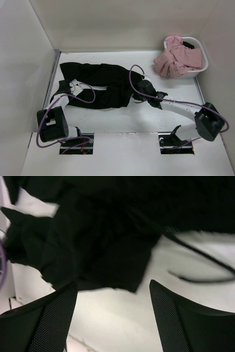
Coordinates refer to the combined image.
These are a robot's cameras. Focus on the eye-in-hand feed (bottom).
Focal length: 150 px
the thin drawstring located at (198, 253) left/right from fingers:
4.2 inches to the right
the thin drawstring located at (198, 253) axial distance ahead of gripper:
1.8 inches
